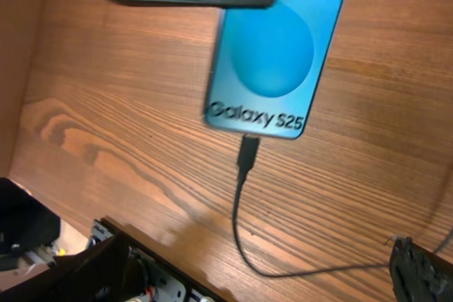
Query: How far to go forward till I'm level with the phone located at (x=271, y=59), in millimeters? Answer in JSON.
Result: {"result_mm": 98}
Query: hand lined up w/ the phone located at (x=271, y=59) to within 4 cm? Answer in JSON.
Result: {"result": false}
